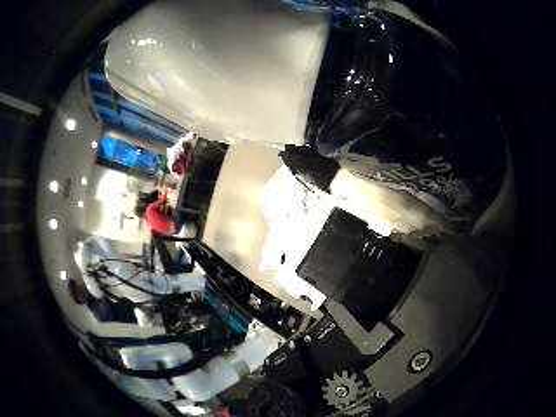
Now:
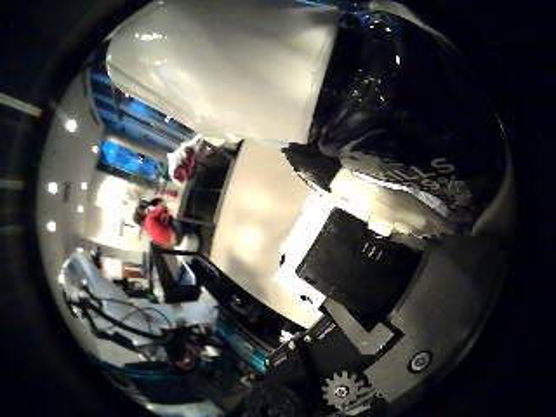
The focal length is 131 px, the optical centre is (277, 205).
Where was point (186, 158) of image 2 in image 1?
[184, 153]
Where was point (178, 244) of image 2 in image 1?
[176, 232]
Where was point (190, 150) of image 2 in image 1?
[187, 145]
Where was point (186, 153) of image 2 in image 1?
[184, 148]
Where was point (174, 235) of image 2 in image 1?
[173, 224]
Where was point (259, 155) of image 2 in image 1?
[242, 154]
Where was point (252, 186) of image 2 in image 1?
[235, 180]
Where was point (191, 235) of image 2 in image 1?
[189, 223]
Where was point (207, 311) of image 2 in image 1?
[198, 281]
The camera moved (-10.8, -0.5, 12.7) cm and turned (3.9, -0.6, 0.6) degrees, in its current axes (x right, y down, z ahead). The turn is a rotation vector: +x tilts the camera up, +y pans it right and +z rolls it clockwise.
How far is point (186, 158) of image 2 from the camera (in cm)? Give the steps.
Match in image 1: (184, 153)
Lens distortion: too large to triangulate
Depth ≈ 129.7 cm
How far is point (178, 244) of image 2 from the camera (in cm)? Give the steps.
Match in image 1: (176, 232)
Lens distortion: too large to triangulate
Depth ≈ 170.5 cm
